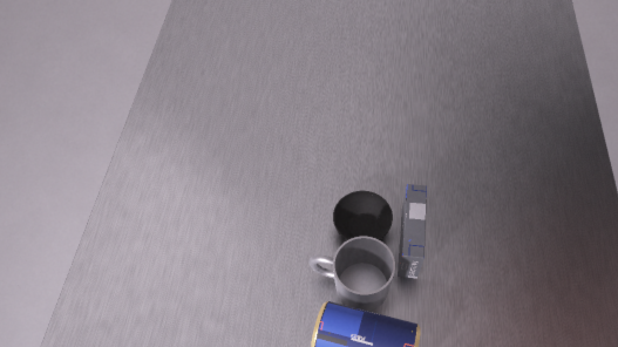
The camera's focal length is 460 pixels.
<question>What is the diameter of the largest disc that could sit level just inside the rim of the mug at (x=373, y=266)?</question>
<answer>Around 3 inches</answer>
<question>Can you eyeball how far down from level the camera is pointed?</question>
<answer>Around 57 deg</answer>
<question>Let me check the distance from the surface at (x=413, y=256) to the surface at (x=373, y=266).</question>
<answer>Around 3 inches</answer>
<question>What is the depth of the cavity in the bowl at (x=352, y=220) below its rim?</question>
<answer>Around 1 inch</answer>
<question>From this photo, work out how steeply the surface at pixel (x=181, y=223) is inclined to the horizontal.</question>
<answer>Around 0 deg</answer>
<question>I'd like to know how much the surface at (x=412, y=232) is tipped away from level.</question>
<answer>Around 0 deg</answer>
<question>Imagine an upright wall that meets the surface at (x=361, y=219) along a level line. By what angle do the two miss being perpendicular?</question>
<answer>Around 2 deg</answer>
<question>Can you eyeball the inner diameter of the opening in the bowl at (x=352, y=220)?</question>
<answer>Around 3 inches</answer>
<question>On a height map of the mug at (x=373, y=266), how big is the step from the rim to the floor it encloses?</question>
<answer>Around 3 inches</answer>
